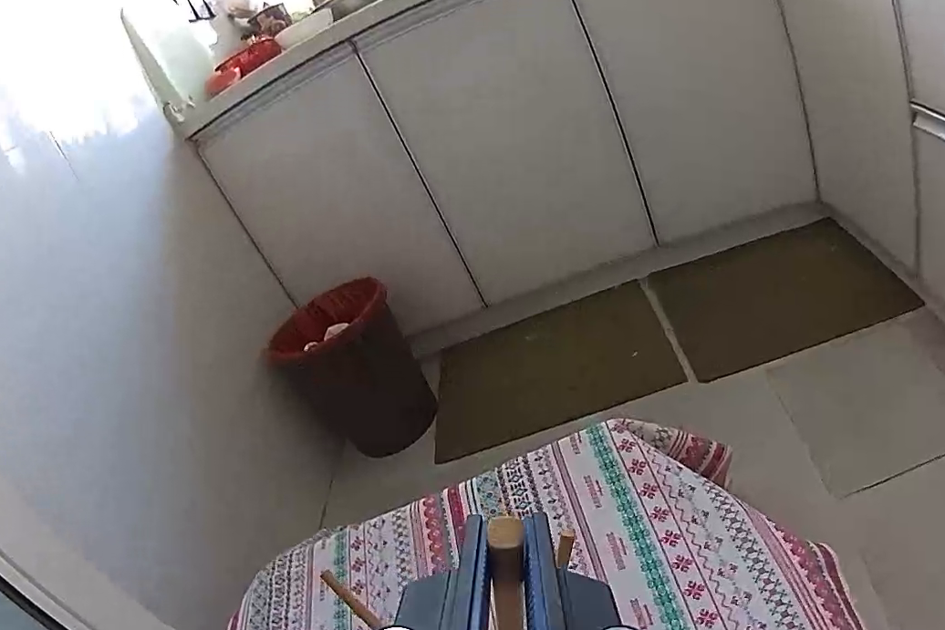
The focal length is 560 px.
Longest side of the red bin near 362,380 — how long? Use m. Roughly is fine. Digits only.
0.37

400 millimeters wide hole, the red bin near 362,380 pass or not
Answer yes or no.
yes

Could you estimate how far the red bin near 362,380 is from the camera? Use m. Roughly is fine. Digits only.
1.02

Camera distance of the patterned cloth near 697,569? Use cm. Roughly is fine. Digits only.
43

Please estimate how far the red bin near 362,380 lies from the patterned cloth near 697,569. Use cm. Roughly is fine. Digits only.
74

